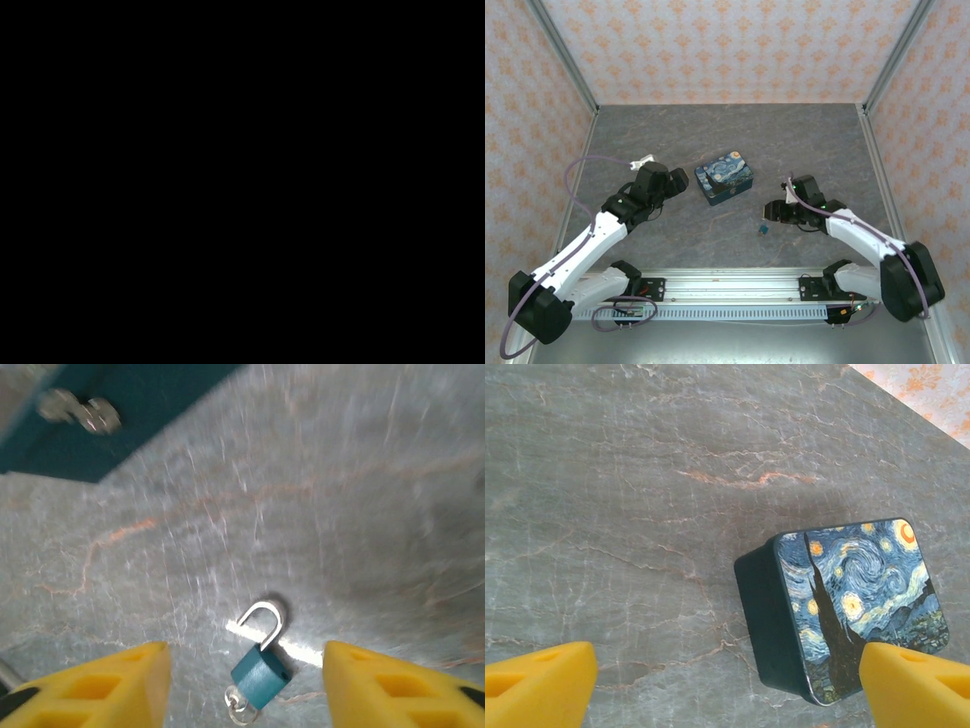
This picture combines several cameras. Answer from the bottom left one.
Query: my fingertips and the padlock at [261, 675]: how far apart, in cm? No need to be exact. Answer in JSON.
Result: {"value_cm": 6}
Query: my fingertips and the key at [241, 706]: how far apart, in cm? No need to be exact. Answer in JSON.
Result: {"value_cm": 9}
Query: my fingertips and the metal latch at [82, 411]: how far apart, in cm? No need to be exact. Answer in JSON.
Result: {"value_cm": 15}
